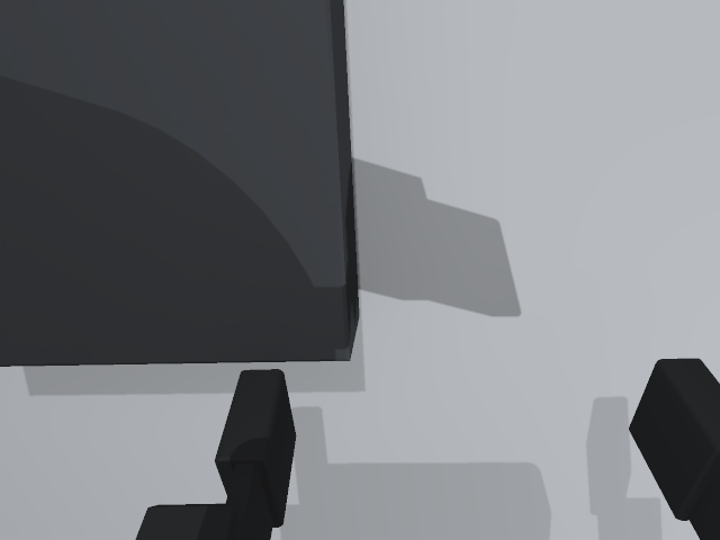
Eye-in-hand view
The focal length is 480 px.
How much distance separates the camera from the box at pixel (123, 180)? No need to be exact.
106 millimetres
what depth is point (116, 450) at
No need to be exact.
162 millimetres
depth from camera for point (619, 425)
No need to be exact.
147 millimetres
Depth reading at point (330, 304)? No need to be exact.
110 millimetres
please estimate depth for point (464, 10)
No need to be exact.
122 millimetres
